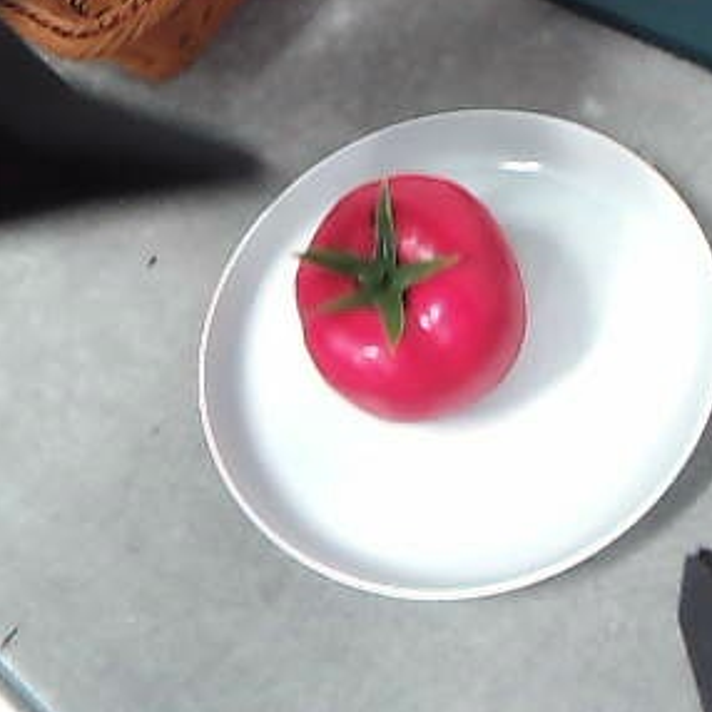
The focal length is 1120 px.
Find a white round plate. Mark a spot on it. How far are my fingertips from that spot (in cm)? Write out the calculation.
Where the fingertips would meet: pixel (327, 589), depth: about 12.3 cm
White round plate: pixel (484, 499), depth: about 37.7 cm
Forward = object depth - fingertip depth = 37.7 - 12.3 = 25.4 cm
Right of the fingertips: about 5.5 cm
Down from the fingertips: about 3.1 cm
Distance = sqrt(forward^2 + right^2 + down^2) = sqrt(25.4^2 + 5.5^2 + 3.1^2) = 26.2 cm
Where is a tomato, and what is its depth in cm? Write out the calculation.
Location: (412, 297)
Edge pixels: (371, 183), (447, 412)
Size in pixels = sqrt((447 - 371)^2 + (412 - 183)^2) = 241 px
True size: about 7.9 cm
Depth = focal length * true size / size in pixels = 1120 * 7.9 / 241 = 36.7 cm
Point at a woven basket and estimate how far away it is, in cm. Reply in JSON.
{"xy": [140, 6], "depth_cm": 45.6}
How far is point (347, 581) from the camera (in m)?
0.367
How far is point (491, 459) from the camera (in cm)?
38.3
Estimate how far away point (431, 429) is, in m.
0.395
